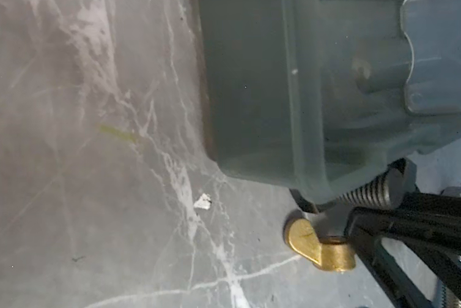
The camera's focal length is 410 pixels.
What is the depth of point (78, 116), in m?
0.125
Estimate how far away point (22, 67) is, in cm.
11.5
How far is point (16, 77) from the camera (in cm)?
11.5
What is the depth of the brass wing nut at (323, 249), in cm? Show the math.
True span: about 3.5 cm
Edges: (284, 229), (355, 266)
Apparent span = sqrt((355 - 284)^2 + (266 - 229)^2) = 80 px
Distance from the camera = focal length * true span / apparent span = 410 * 3.5 / 80 = 17.9 cm
